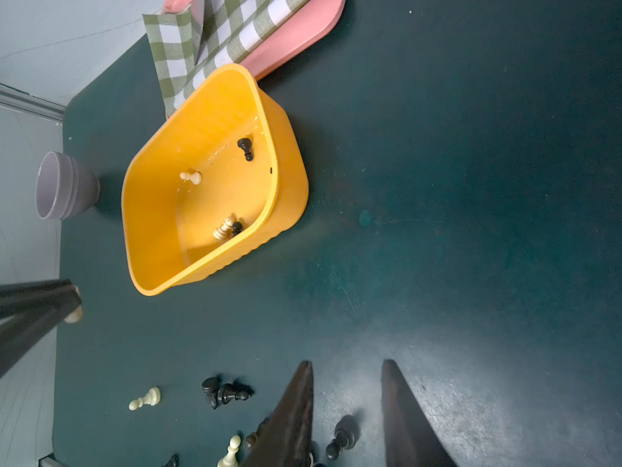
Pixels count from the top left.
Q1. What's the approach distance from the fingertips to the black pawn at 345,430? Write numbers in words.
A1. Seventy-one millimetres

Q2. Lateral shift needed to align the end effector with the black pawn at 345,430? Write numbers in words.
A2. Five millimetres to the right

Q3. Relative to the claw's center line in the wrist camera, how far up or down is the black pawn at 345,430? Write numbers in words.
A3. One hundred sixty-six millimetres down

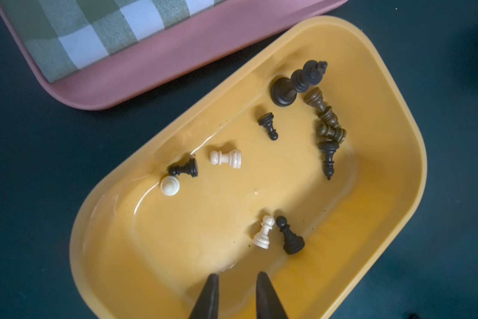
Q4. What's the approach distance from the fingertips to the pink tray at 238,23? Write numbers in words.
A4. One hundred forty-eight millimetres

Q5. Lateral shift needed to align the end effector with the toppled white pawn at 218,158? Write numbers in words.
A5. Sixteen millimetres to the left

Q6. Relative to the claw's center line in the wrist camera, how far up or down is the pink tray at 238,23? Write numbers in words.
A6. One hundred nineteen millimetres up

